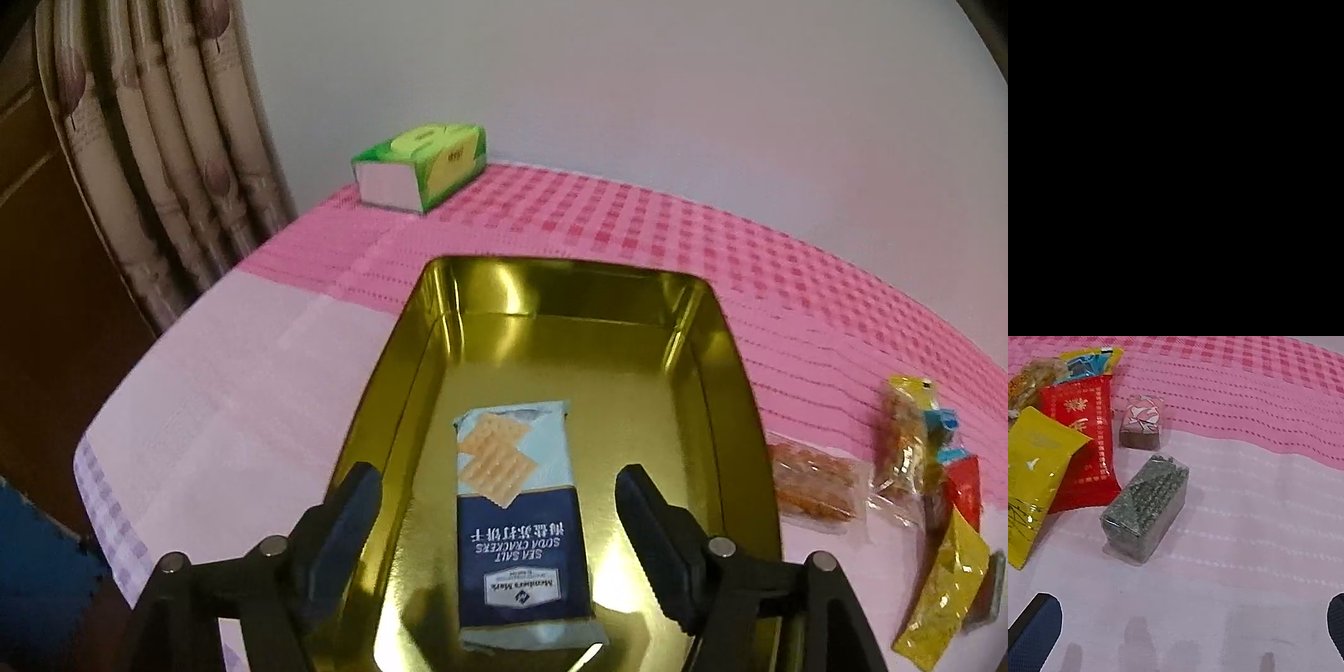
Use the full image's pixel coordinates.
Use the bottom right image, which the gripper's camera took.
the yellow pouch located at [1022, 479]-the red pouch located at [1091, 448] closer to camera: yellow pouch
the dark seaweed pack located at [1145, 505] vs the pink-wrapped sweet located at [1142, 423] nearer: dark seaweed pack
